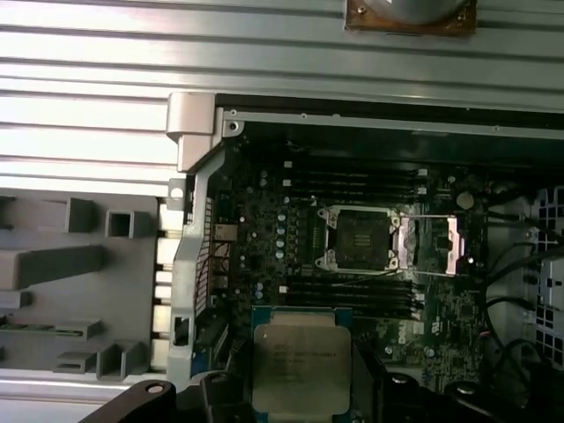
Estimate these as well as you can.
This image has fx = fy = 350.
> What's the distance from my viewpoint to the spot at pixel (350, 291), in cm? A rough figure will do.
39 centimeters.
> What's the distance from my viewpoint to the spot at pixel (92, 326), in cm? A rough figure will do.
39 centimeters.
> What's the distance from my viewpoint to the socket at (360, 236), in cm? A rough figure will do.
39 centimeters.
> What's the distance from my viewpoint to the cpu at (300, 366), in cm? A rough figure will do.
15 centimeters.
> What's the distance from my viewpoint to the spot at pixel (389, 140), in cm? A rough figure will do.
30 centimeters.
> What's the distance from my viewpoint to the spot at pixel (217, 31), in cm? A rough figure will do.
42 centimeters.
